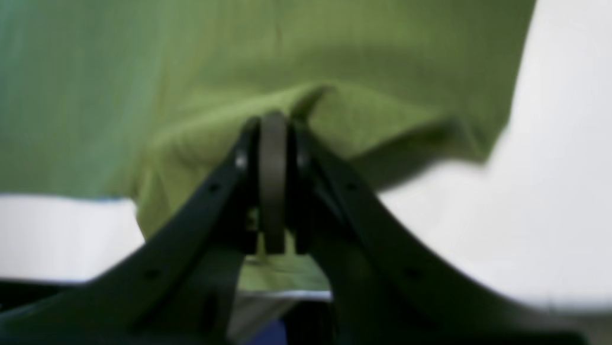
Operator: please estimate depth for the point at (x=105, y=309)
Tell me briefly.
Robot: Somewhere near 5.0 cm.
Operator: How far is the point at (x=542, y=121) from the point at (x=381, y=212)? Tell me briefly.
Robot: 10.6 cm or so.
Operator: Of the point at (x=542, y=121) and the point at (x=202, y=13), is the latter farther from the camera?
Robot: yes
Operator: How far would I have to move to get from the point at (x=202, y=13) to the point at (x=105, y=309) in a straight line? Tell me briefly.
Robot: Just about 19.8 cm.
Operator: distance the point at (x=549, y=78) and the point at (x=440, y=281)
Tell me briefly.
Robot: Close to 12.4 cm.
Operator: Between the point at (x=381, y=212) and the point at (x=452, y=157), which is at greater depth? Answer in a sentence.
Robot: The farther one is the point at (x=452, y=157).
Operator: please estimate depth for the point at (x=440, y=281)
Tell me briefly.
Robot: 5.8 cm or so.
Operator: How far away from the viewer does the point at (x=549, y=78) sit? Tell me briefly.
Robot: About 13.7 cm from the camera.
